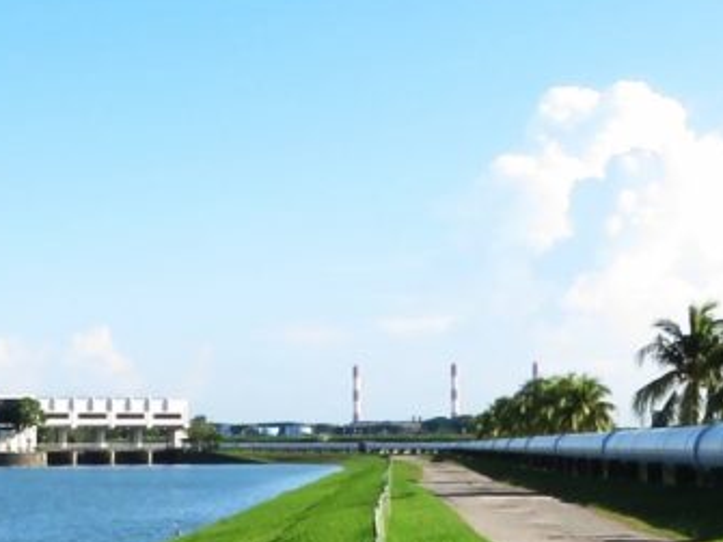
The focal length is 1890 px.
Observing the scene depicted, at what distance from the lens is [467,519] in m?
50.7

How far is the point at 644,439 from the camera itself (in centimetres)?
7742

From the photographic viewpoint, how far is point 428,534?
1592 inches

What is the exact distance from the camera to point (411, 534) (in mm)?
40241

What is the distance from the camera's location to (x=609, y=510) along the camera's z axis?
190 ft
